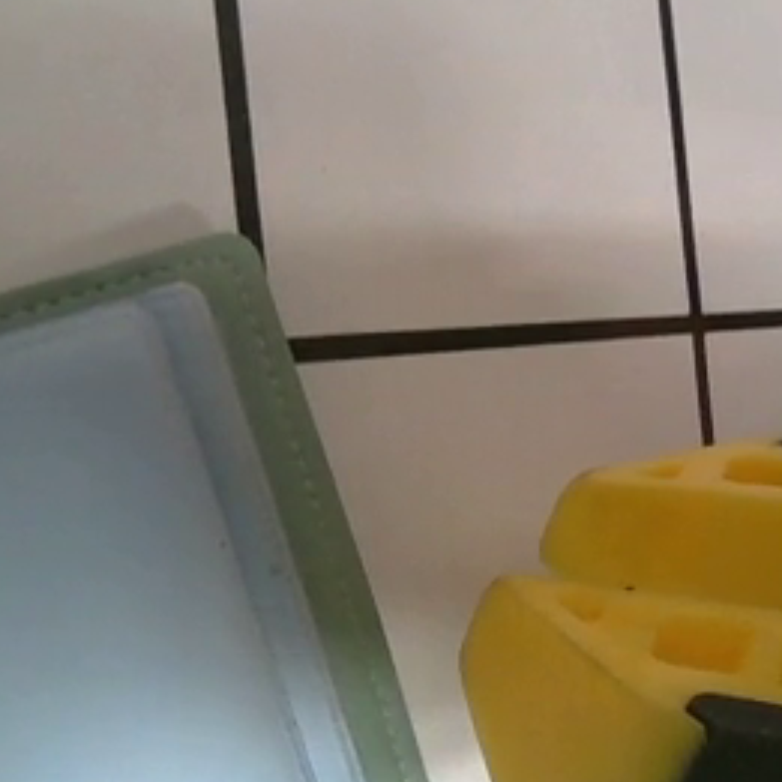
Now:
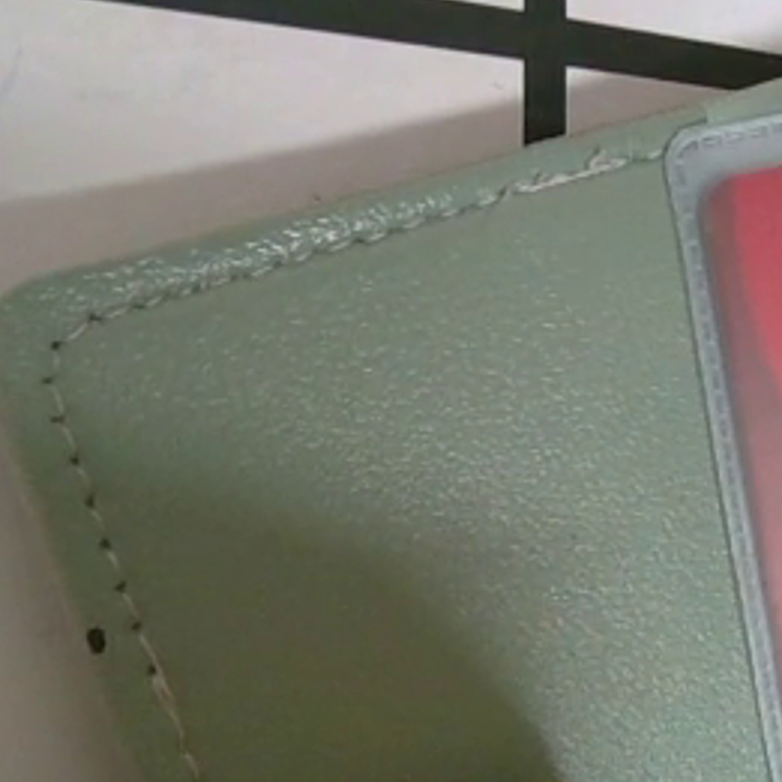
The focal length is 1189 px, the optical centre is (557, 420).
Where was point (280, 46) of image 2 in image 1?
out of view
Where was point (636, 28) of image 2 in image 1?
out of view
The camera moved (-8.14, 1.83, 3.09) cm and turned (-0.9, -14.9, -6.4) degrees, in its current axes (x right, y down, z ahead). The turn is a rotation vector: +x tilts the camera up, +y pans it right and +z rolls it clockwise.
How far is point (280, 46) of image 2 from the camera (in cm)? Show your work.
Same point in image 1: out of view, so can't triangulate
Depth by eye ≈ 8.7 cm
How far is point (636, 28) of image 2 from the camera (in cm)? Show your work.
Same point in image 1: out of view, so can't triangulate
Depth by eye ≈ 10.2 cm
